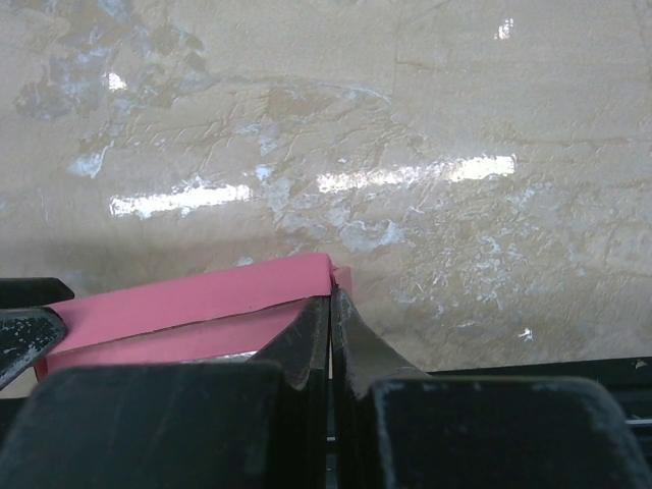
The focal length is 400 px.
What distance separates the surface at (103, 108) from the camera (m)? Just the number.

0.243

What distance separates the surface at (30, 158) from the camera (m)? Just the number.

0.248

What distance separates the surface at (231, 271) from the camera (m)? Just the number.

0.150

